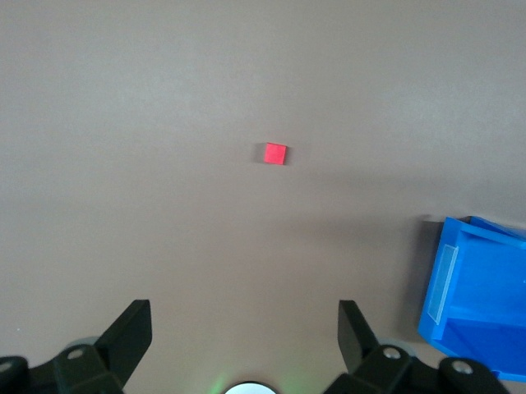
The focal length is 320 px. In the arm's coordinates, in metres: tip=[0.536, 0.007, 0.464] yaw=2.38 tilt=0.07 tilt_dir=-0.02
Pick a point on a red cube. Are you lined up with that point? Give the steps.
Red cube: pixel (275, 153)
Where the gripper would land: (272, 200)
Error right in the picture ≈ 0.009 m
Error up in the picture ≈ 0.092 m
Picture right, in the arm's axes = (cos(yaw), sin(yaw)) = (cos(2.38), sin(2.38)) = (-0.724, 0.690)
Picture up, in the arm's axes = (-sin(yaw), cos(yaw)) = (-0.690, -0.724)
Move = error right * picture right + error up * picture up = 0.009 * (-0.724, 0.690) + 0.092 * (-0.690, -0.724) = (-0.070, -0.060) m
Target = tip + move = (0.536, 0.007) + (-0.070, -0.060) = (0.466, -0.053) m
Distance to move = sqrt((-0.070)^2 + (-0.060)^2) = 0.092 m
Lined up (within 0.02 m)? 0.092 >= 0.02, so no
